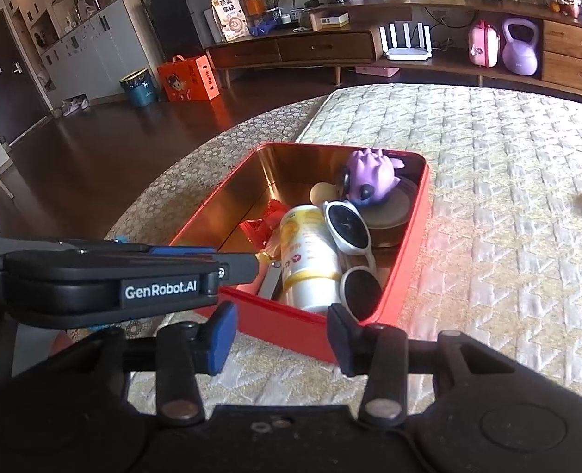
the surface at <154, 142> range from camera (meters) ... 1.91
depth reading for the surface at <65, 96> (meters) ... 3.66
direct distance the surface at <209, 32>–the surface at <78, 121> (meters) ... 2.04
d_depth(the surface at <78, 121>, the surface at <355, 173>) (meters) ... 2.78
which farther the surface at <343, 234> vs the surface at <209, 32> ... surface at <209, 32>
viewer distance to the surface at <568, 336> (meters) ... 0.19
the surface at <568, 336> to the surface at <65, 96> dist (meters) ... 5.15
